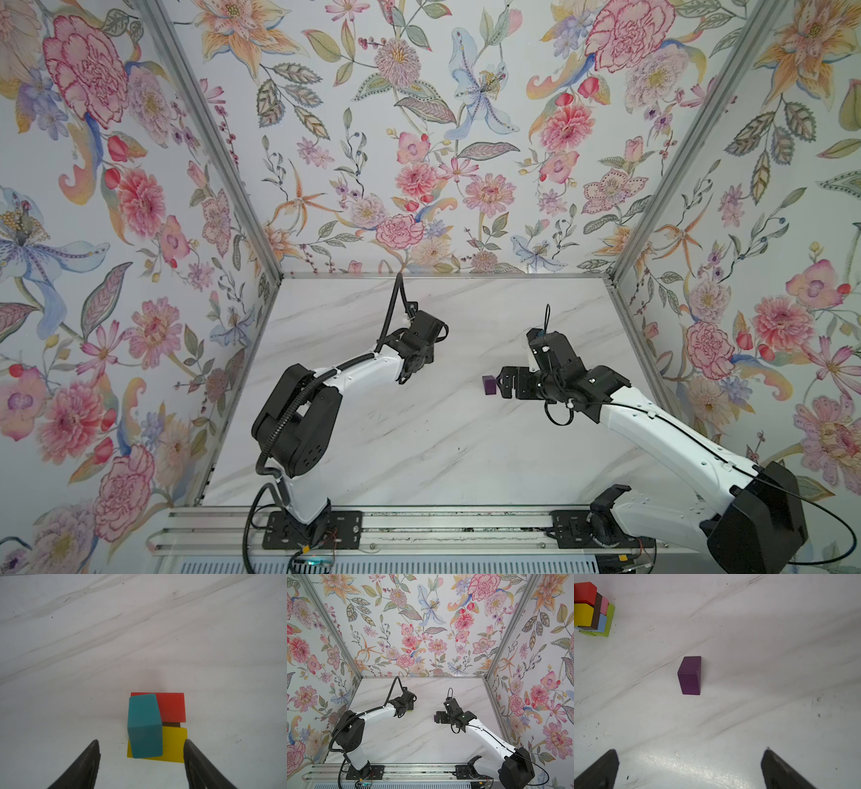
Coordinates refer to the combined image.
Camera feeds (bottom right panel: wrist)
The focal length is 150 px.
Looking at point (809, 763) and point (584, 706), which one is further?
point (584, 706)

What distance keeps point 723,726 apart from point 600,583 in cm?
35.9

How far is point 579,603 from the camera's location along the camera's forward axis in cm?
20.0

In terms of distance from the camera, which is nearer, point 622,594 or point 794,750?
point 794,750

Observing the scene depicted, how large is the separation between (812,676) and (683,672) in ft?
0.566

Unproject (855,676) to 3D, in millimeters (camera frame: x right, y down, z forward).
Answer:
(165, -7, 220)

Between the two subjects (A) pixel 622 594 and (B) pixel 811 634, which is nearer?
(B) pixel 811 634

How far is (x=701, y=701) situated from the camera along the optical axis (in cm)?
23.1

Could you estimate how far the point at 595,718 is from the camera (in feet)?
0.795

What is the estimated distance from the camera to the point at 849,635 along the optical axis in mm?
223

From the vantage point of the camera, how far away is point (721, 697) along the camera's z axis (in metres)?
0.229

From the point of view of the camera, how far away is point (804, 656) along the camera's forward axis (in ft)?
0.739

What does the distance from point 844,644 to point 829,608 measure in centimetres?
4.9

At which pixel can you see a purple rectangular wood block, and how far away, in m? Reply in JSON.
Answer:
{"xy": [690, 675], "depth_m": 0.205}

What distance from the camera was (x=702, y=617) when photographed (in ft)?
0.786

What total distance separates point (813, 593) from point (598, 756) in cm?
42.2

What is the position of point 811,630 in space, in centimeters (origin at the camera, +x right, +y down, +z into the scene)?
(12.3, -6.6, 22.7)

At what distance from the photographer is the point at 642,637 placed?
246 millimetres
